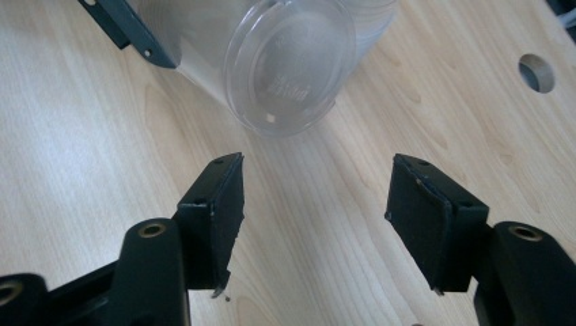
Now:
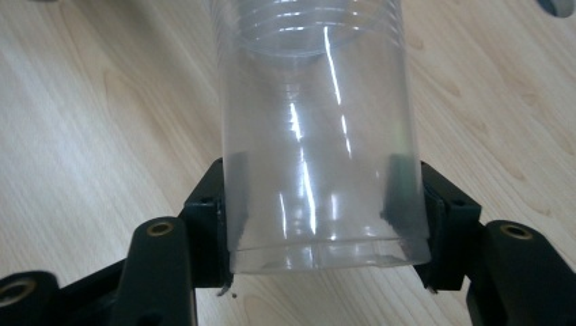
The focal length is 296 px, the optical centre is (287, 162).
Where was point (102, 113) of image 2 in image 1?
[139, 120]
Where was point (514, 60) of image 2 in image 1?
[497, 123]
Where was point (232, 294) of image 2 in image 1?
[226, 297]
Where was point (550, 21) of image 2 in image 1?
[532, 94]
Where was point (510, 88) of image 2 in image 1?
[490, 147]
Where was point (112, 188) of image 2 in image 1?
[138, 185]
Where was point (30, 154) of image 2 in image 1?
[74, 147]
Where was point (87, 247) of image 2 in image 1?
[109, 234]
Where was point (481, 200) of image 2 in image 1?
hidden
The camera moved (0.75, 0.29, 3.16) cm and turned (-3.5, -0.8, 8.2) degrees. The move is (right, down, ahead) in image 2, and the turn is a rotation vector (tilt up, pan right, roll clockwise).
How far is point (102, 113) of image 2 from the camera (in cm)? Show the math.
In image 1: (139, 120)
Lens distortion: small
With the camera's turn undone = (139, 120) rotated by (3.5, 0.8, -8.2) degrees = (137, 123)
Disparity in x = 137 - 102 = 35 px
Pixels from centre = 137 - 287 = -150 px
Depth = (focal length · move right - pixels from centre · move ahead) / disparity = (296 · 0.75 - (-150) · 3.16) / 35 = (222 - (-474)) / 35 = 696 / 35 = 19.9 cm
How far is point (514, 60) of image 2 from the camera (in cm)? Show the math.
In image 1: (497, 123)
Lens distortion: small
With the camera's turn undone = (497, 123) rotated by (3.5, 0.8, -8.2) degrees = (497, 73)
Disparity in x = 497 - 514 = -17 px
Pixels from centre = 497 - 287 = 210 px
Depth = (focal length · move right - pixels from centre · move ahead) / disparity = (296 · 0.75 - 210 · 3.16) / (-17) = (222 - 663.6) / (-17) = -441.6 / (-17) = 26.0 cm
